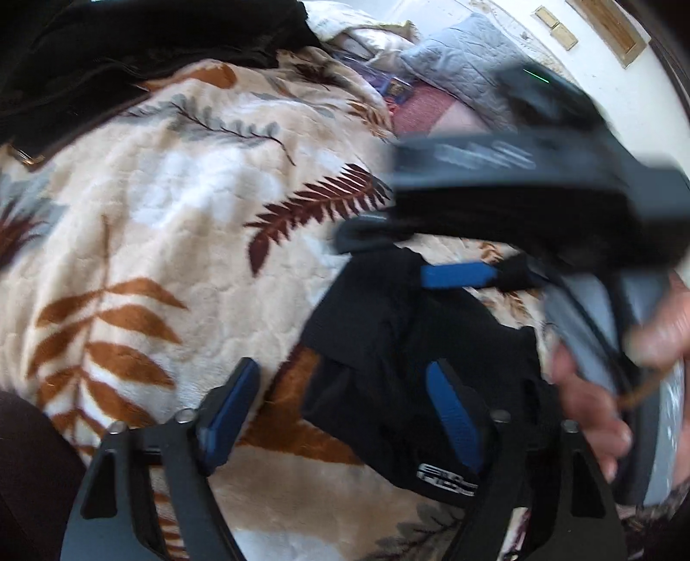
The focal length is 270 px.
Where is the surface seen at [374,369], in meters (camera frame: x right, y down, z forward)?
(0.016, 0.039, 0.127)

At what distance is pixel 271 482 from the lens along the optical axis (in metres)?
0.094

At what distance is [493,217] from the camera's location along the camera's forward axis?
0.081 m

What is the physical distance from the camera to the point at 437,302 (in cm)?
18.2

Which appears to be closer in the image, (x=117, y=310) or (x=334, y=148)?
(x=117, y=310)

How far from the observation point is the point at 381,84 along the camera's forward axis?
48.0 centimetres

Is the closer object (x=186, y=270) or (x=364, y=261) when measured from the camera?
(x=186, y=270)

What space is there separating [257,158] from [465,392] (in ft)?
0.688

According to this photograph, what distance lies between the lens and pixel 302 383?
0.420 ft

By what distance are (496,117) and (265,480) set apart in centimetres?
72.4

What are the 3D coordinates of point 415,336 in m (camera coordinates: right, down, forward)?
(0.044, 0.029, 0.155)

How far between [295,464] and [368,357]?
0.210 ft

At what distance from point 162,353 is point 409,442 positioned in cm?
13.5

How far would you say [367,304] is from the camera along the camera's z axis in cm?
14.5

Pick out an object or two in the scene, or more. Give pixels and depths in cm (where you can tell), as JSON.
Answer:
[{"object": "cream blanket", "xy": [172, 241], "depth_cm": 11.6}, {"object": "grey quilted pillow", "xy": [456, 56]}]

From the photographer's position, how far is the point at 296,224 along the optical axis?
18.7cm

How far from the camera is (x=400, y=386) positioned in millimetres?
128
